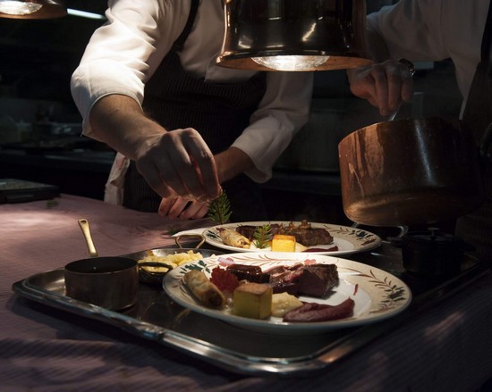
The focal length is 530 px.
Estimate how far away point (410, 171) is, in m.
0.988
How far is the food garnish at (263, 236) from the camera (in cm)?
140.7
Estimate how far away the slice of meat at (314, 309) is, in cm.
80.4
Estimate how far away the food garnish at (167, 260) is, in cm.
114.7
